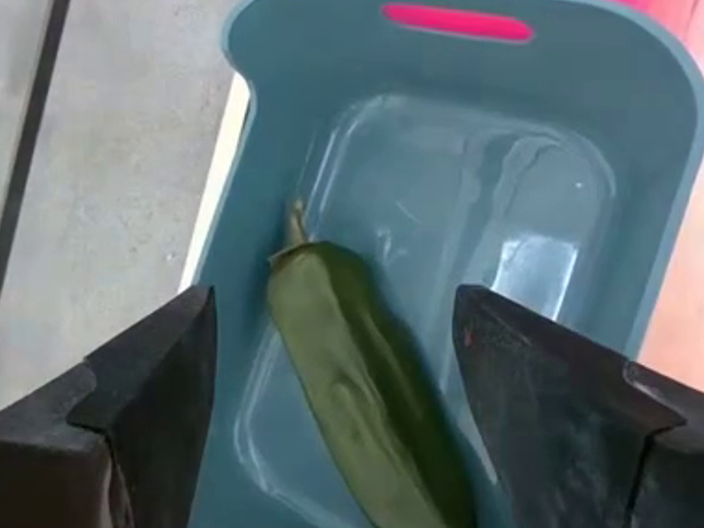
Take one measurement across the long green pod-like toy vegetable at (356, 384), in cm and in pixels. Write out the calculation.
True size ≈ 4.5 cm
Opposite edges: (307, 406), (418, 357)
Size in pixels = √((418 - 307)² + (406 - 357)²) = 121 px
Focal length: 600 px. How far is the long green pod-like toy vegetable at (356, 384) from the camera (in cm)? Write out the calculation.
Distance = focal length · true size / size in pixels = 600 · 4.5 / 121 = 22.3 cm
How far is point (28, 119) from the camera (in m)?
1.63
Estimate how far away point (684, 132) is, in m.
0.14
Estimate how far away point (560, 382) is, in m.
0.07
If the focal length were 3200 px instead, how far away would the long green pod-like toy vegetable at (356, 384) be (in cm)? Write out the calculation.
Distance = focal length · true size / size in pixels = 3200 · 4.5 / 121 = 119.0 cm
